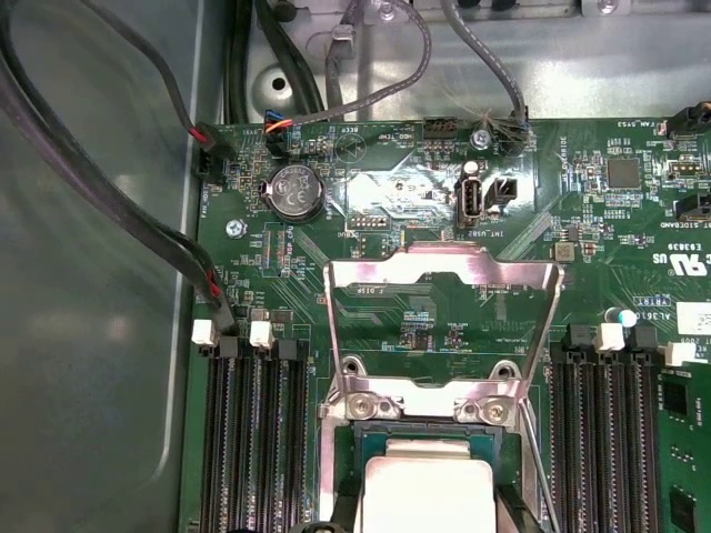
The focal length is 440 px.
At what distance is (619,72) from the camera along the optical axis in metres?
0.180

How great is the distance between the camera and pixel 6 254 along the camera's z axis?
3.57 inches

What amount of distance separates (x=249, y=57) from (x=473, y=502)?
20.1 centimetres

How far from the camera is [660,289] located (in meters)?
0.157

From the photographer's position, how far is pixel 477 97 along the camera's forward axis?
0.183 meters

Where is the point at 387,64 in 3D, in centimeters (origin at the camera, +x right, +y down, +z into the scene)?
(1.4, -9.0, 19.0)

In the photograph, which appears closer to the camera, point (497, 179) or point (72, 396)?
point (72, 396)

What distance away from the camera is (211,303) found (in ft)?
0.473

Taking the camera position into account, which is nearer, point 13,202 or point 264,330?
point 13,202

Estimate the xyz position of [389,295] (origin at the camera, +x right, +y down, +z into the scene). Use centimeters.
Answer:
(1.2, 0.9, 16.4)

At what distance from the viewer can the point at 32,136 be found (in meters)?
0.084

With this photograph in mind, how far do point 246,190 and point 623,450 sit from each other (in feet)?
0.544

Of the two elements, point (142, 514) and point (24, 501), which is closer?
point (24, 501)

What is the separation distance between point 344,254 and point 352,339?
0.032 m

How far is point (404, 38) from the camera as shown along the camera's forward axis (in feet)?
0.625

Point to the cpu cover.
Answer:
(444,255)

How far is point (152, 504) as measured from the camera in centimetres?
15.0

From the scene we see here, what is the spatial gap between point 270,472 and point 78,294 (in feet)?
0.299
